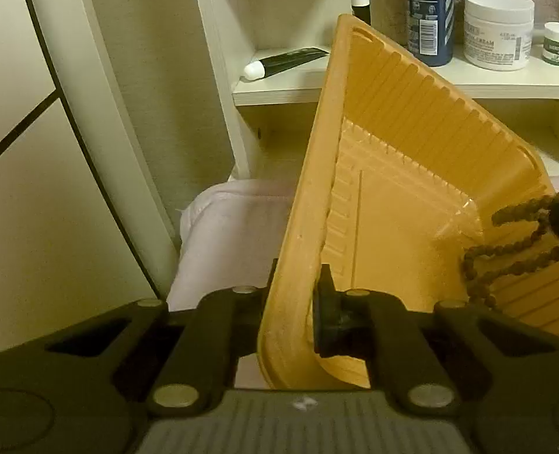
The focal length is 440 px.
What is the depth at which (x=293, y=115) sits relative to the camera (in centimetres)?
44.8

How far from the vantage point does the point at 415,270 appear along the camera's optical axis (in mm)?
274

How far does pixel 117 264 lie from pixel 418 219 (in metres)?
0.43

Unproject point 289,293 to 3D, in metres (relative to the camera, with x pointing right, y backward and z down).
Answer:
(0.003, -0.121, 0.019)

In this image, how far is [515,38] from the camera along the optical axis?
294 millimetres

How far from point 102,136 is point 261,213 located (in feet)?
0.79

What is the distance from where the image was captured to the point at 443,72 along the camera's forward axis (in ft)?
1.09

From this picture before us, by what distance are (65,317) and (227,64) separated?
0.35m

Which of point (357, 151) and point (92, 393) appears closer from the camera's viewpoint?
point (92, 393)

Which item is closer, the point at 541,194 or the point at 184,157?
the point at 541,194

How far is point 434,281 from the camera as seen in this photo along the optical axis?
11.00 inches

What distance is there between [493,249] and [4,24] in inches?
19.22

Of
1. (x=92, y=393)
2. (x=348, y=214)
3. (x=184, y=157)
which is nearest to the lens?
(x=92, y=393)

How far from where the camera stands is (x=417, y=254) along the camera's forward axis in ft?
0.93

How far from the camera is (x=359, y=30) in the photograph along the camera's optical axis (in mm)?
276

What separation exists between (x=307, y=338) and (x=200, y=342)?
40mm

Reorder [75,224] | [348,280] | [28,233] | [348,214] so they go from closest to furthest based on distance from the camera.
[348,280], [348,214], [28,233], [75,224]

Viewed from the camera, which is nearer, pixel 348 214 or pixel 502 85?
pixel 348 214

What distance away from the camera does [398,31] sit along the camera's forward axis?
354mm

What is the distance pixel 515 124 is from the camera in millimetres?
415

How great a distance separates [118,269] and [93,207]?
4.05 inches

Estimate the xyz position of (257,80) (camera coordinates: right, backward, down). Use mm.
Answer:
(-20, -362, -127)

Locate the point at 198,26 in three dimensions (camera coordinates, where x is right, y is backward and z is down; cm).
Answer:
(-8.7, -41.1, -20.6)
